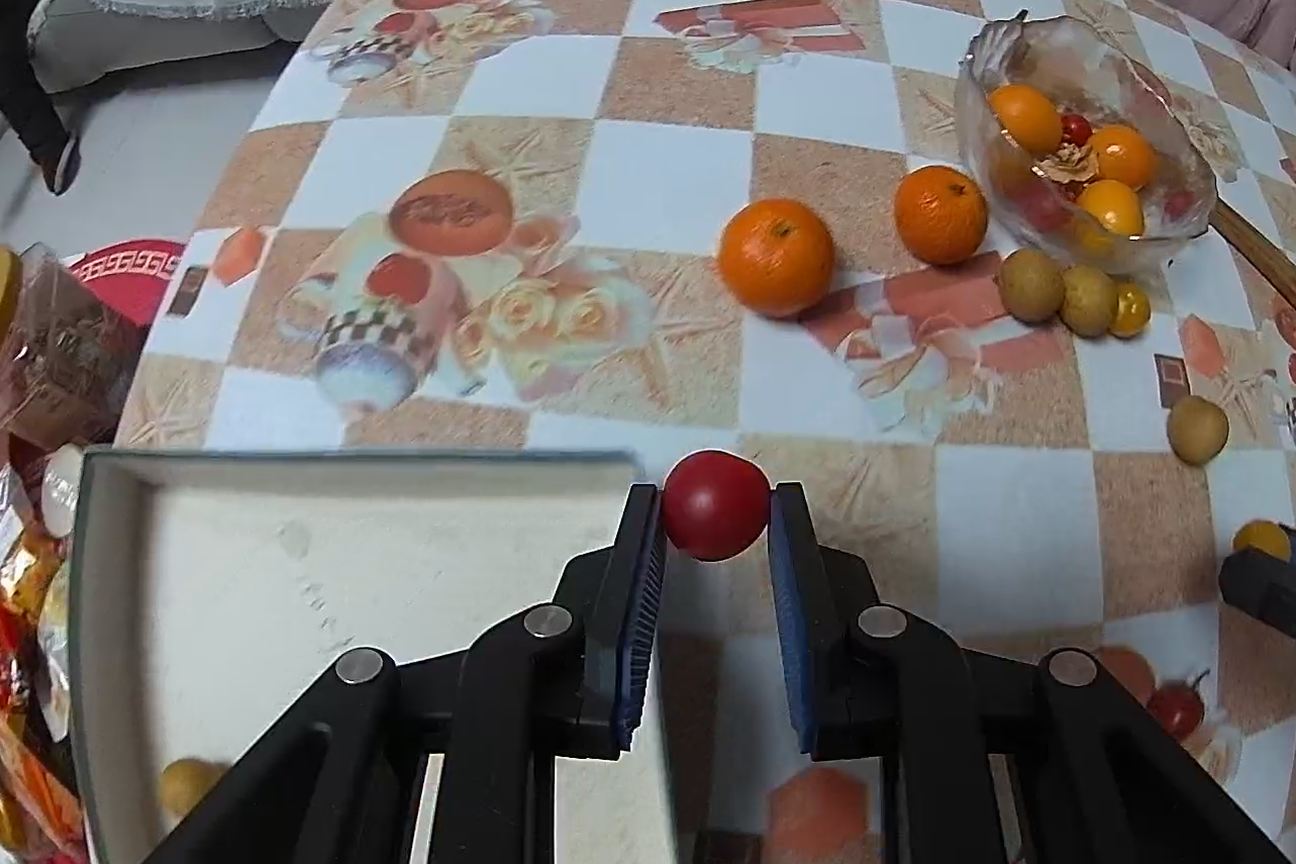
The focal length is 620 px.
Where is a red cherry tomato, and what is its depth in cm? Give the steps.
Position in the image: (713, 497)
Edge pixels: (709, 561), (721, 451)
Size in the image = √((721 - 709)² + (561 - 451)²) = 111 px
Real size ≈ 2.1 cm
Distance = focal length · real size / size in the image = 620 · 2.1 / 111 = 11.7 cm
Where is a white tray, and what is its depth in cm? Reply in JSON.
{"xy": [219, 575], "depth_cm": 15.1}
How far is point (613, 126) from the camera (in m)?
0.247
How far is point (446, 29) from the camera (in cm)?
27.4
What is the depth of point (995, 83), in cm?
24.6
